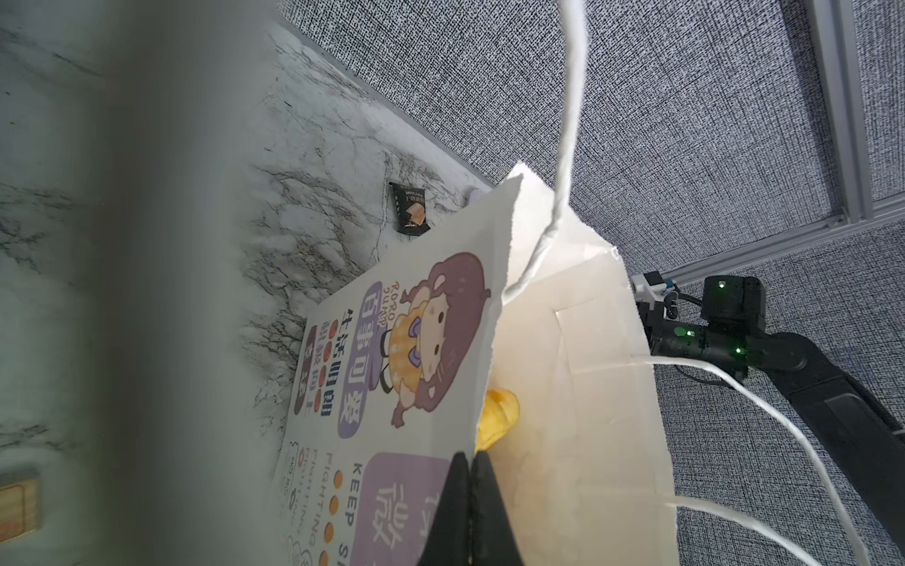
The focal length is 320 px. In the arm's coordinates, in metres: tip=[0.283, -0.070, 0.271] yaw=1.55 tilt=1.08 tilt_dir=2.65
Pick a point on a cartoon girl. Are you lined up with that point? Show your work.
Cartoon girl: at (429, 338)
Going straight down, the gripper lands at: (409, 466)
Offset right in the picture ≈ -0.005 m, after correcting for the viewing angle (in raw pixels, the point is right of the landing spot)
Offset up in the picture ≈ 0.040 m
Picture right, in the arm's axes = (cos(yaw), sin(yaw)) = (cos(1.55), sin(1.55)) = (0.021, 1.000)
Picture up, in the arm's axes = (-sin(yaw), cos(yaw)) = (-1.000, 0.021)
Move = offset right * picture right + offset up * picture up = -0.005 * (0.021, 1.000) + 0.040 * (-1.000, 0.021) = (-0.040, -0.004) m
Target = tip + move = (0.283, -0.070) + (-0.040, -0.004) = (0.243, -0.074) m
Length of the move = sqrt((-0.040)^2 + (-0.004)^2) = 0.040 m
Lined up (within 0.02 m)? 0.040 >= 0.02, so no
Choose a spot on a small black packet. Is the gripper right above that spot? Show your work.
Small black packet: at (410, 197)
Going straight down, the gripper lands at: (409, 466)
Offset right in the picture ≈ 0.106 m
Offset up in the picture ≈ 0.300 m
Picture right, in the arm's axes = (cos(yaw), sin(yaw)) = (cos(1.55), sin(1.55)) = (0.021, 1.000)
Picture up, in the arm's axes = (-sin(yaw), cos(yaw)) = (-1.000, 0.021)
Move = offset right * picture right + offset up * picture up = 0.106 * (0.021, 1.000) + 0.300 * (-1.000, 0.021) = (-0.298, 0.112) m
Target = tip + move = (0.283, -0.070) + (-0.298, 0.112) = (-0.015, 0.042) m
Length of the move = sqrt((-0.298)^2 + 0.112^2) = 0.318 m
Lined up (within 0.02 m)? 0.318 >= 0.02, so no
